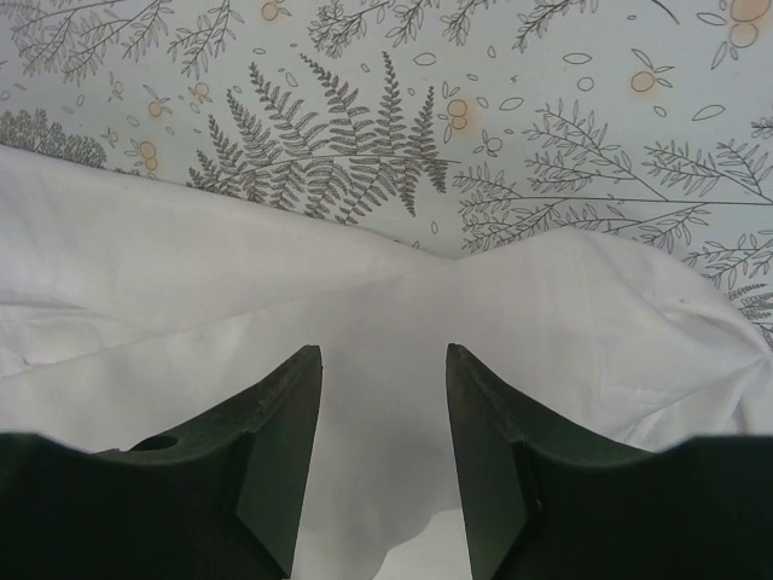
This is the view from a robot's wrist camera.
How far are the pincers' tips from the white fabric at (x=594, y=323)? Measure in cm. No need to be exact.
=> 11
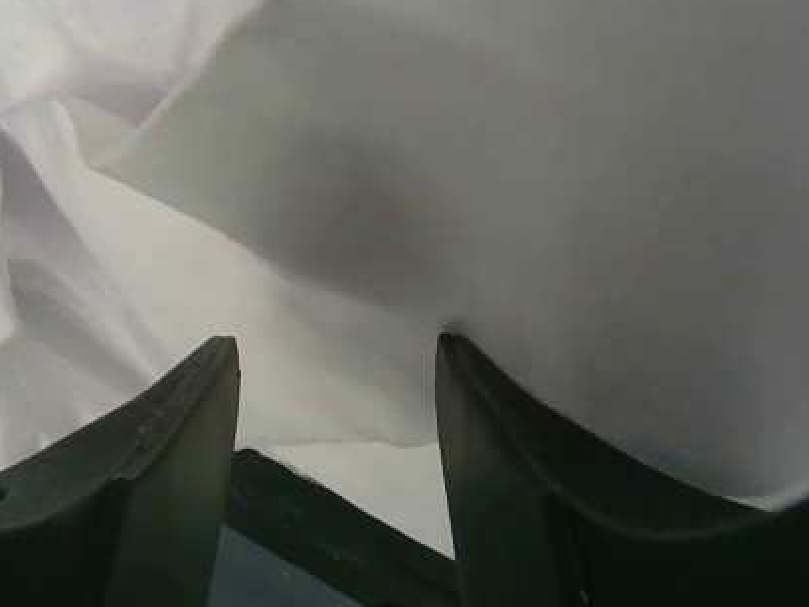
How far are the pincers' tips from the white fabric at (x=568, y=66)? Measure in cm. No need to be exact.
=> 7
